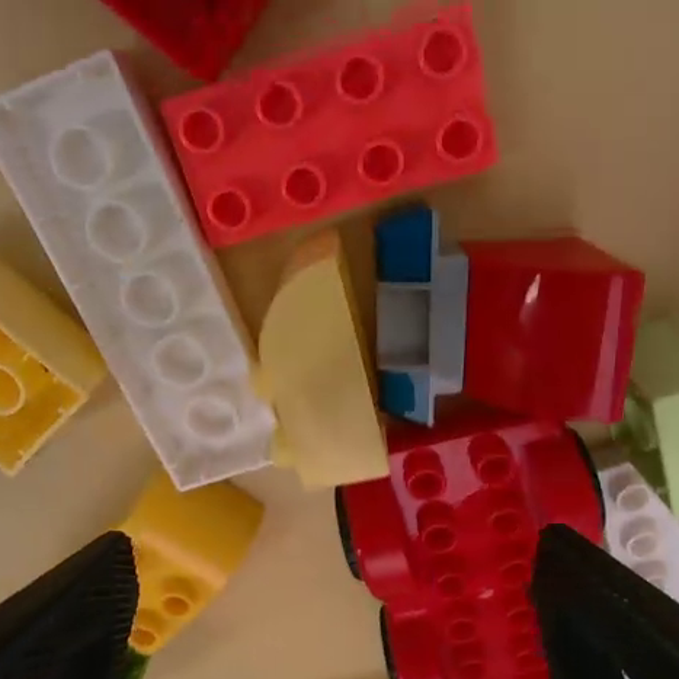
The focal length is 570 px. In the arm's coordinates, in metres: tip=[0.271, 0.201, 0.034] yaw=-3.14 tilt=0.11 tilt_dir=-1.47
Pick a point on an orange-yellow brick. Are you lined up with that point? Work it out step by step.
Orange-yellow brick: at (188, 553)
Spot straight below the gripper: (337, 458)
Gap right in the picture ≈ -0.041 m
Gap up in the picture ≈ -0.038 m
Picture right, in the arm's axes = (cos(yaw), sin(yaw)) = (cos(-3.14), sin(-3.14)) = (-1.000, -0.002)
Picture up, in the arm's axes = (-sin(yaw), cos(yaw)) = (0.002, -1.000)
Move = gap right * picture right + gap up * picture up = -0.041 * (-1.000, -0.002) + (-0.038) * (0.002, -1.000) = (0.041, 0.038) m
Goal = tip + move = (0.271, 0.201) + (0.041, 0.038) = (0.312, 0.239) m
Distance to move = sqrt(0.041^2 + 0.038^2) = 0.056 m
Lined up (within 0.02 m)? 0.056 >= 0.02, so no
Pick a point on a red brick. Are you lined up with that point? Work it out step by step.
Red brick: at (329, 130)
Spot straight below the gripper: (337, 458)
Gap right in the picture ≈ -0.002 m
Gap up in the picture ≈ 0.069 m
Picture right, in the arm's axes = (cos(yaw), sin(yaw)) = (cos(-3.14), sin(-3.14)) = (-1.000, -0.002)
Picture up, in the arm's axes = (-sin(yaw), cos(yaw)) = (0.002, -1.000)
Move = gap right * picture right + gap up * picture up = -0.002 * (-1.000, -0.002) + 0.069 * (0.002, -1.000) = (0.002, -0.069) m
Goal = tip + move = (0.271, 0.201) + (0.002, -0.069) = (0.273, 0.132) m
Distance to move = sqrt(0.002^2 + (-0.069)^2) = 0.069 m
Lined up (within 0.02 m)? 0.069 >= 0.02, so no
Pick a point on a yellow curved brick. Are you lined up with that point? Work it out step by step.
Yellow curved brick: at (322, 365)
Spot straight below the gripper: (337, 458)
Gap right in the picture ≈ -0.003 m
Gap up in the picture ≈ 0.023 m
Picture right, in the arm's axes = (cos(yaw), sin(yaw)) = (cos(-3.14), sin(-3.14)) = (-1.000, -0.002)
Picture up, in the arm's axes = (-sin(yaw), cos(yaw)) = (0.002, -1.000)
Move = gap right * picture right + gap up * picture up = -0.003 * (-1.000, -0.002) + 0.023 * (0.002, -1.000) = (0.003, -0.023) m
Goal = tip + move = (0.271, 0.201) + (0.003, -0.023) = (0.274, 0.178) m
Distance to move = sqrt(0.003^2 + (-0.023)^2) = 0.023 m
Lined up (within 0.02 m)? 0.023 >= 0.02, so no
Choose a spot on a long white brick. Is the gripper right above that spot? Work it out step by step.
Long white brick: at (125, 262)
Spot straight below the gripper: (337, 458)
Gap right in the picture ≈ -0.048 m
Gap up in the picture ≈ 0.041 m
Picture right, in the arm's axes = (cos(yaw), sin(yaw)) = (cos(-3.14), sin(-3.14)) = (-1.000, -0.002)
Picture up, in the arm's axes = (-sin(yaw), cos(yaw)) = (0.002, -1.000)
Move = gap right * picture right + gap up * picture up = -0.048 * (-1.000, -0.002) + 0.041 * (0.002, -1.000) = (0.048, -0.041) m
Goal = tip + move = (0.271, 0.201) + (0.048, -0.041) = (0.319, 0.160) m
Distance to move = sqrt(0.048^2 + (-0.041)^2) = 0.063 m
Lined up (within 0.02 m)? 0.063 >= 0.02, so no
